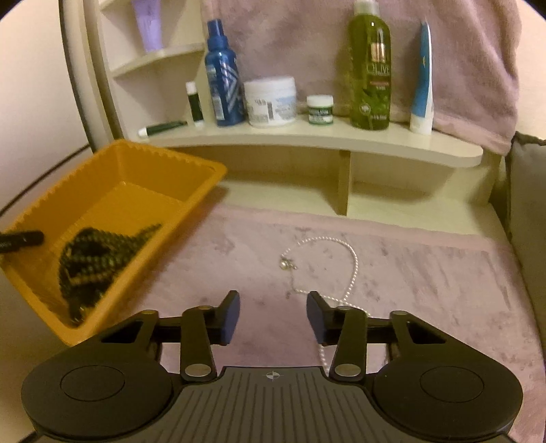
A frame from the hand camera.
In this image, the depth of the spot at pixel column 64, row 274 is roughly 20.9 centimeters.
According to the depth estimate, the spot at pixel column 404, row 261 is 23.3 centimeters from the camera.
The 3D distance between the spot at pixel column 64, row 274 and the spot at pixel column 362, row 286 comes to 31.4 centimeters.
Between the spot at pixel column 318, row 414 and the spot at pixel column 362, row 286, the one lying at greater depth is the spot at pixel column 362, row 286.
